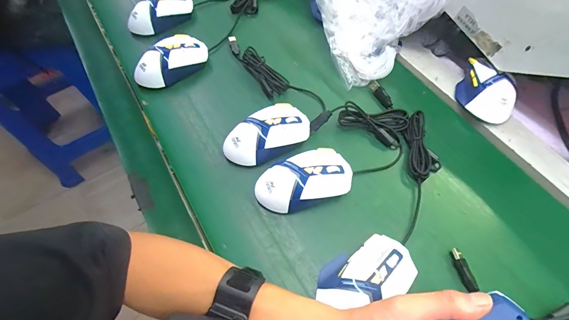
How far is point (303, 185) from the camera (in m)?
0.357
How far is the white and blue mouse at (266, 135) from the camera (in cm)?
40.9
